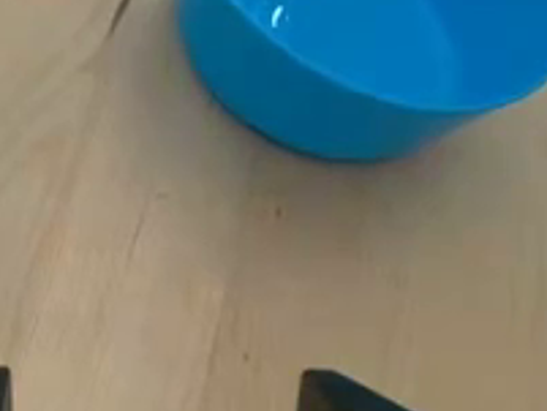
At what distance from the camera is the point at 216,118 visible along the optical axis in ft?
0.981

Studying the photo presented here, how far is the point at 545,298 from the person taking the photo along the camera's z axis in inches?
12.35

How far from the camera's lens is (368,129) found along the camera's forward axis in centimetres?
26.9

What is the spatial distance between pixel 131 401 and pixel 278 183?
0.316 ft

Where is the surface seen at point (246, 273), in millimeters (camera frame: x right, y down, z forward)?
(-9, 21, 269)

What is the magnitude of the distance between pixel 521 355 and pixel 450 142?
0.270ft

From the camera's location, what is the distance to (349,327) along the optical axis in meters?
0.274

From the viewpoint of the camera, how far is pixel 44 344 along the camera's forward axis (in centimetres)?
22.6

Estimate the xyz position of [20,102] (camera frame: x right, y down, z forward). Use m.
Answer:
(-0.080, -0.033, 0.272)

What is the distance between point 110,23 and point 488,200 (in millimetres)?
145

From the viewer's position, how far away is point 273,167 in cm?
29.7

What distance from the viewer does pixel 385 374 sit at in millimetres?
269

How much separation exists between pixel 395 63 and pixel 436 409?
0.118 meters

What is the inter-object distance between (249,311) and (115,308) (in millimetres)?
41

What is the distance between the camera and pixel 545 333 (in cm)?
30.5

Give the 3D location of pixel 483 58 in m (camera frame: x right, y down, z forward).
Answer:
(0.065, -0.047, 0.314)

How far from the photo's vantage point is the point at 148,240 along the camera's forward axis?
261 mm

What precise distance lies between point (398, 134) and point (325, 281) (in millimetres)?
48
